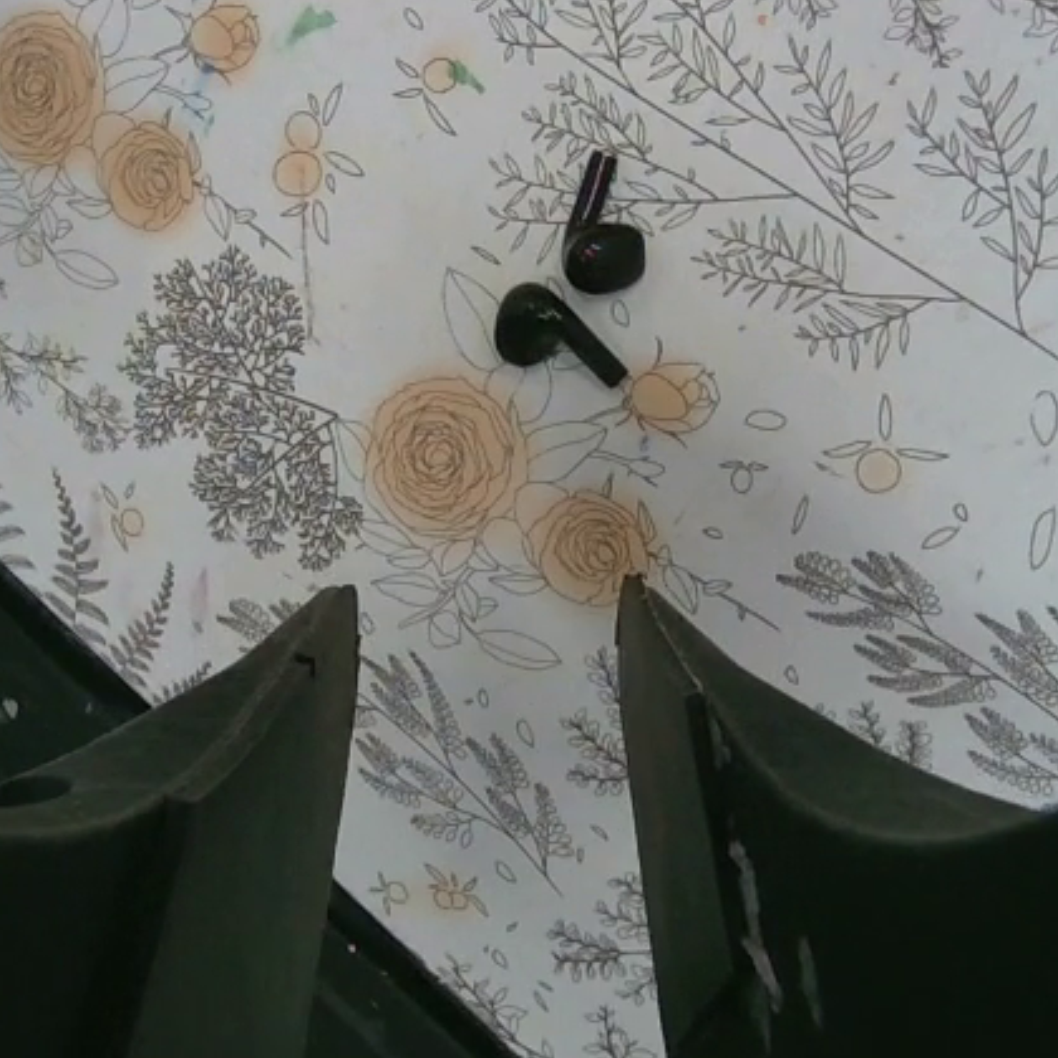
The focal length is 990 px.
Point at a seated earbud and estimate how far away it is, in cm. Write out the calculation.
Position in the image: (605, 255)
Edges: (604, 154), (604, 293)
Size in the image = 293 − 154 = 139 px
True size ≈ 3.0 cm
Distance = focal length × true size / size in the image = 990 × 3.0 / 139 = 21.4 cm
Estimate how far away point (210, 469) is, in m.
0.256
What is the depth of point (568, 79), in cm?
21.9
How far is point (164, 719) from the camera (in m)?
0.093
